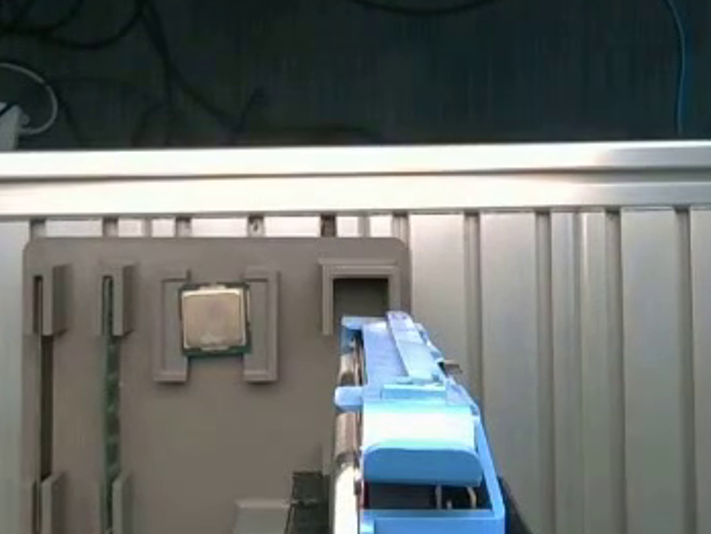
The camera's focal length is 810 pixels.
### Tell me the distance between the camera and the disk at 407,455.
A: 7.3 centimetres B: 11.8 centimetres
B

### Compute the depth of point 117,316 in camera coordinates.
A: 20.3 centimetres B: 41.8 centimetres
B

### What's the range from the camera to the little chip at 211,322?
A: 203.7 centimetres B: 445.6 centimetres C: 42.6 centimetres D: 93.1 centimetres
C

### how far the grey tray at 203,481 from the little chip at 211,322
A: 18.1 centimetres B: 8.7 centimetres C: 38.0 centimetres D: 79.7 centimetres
B

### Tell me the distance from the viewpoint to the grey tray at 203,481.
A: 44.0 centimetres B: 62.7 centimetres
A

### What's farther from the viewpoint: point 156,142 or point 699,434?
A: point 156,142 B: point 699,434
A

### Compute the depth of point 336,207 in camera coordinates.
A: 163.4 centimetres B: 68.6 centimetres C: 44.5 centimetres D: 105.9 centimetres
C

